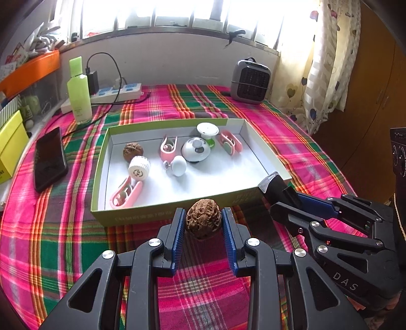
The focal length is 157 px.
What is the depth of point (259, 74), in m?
0.366
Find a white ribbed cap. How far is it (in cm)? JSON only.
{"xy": [138, 168], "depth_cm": 17.4}
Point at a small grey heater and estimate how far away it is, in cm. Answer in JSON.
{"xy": [251, 81], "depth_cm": 38.1}
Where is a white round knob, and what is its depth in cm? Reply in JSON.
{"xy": [178, 165], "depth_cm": 19.2}
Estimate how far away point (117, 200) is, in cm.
15.2
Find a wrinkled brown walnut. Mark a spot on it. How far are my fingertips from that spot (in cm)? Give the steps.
Where the fingertips would meet: at (203, 213), depth ~ 13.1 cm
Wrinkled brown walnut: at (202, 219), depth ~ 10.0 cm
Forward = object depth - fingertip depth = 10.0 - 13.1 = -3.1 cm
Right of the fingertips ~ 0.0 cm
Down from the fingertips ~ -0.3 cm
Distance = sqrt(forward**2 + right**2 + down**2) = sqrt((-3.1)**2 + 0.0**2 + (-0.3)**2) = 3.1 cm
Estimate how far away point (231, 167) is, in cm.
23.2
